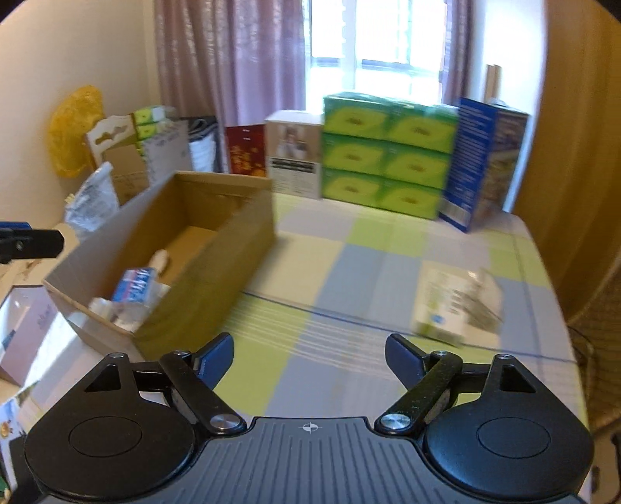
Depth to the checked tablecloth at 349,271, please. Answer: ~471 millimetres
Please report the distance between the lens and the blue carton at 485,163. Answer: ~450 millimetres
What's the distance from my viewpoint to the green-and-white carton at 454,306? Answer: ~377 millimetres
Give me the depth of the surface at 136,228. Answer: ~429 millimetres
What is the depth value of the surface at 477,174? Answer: ~475 millimetres
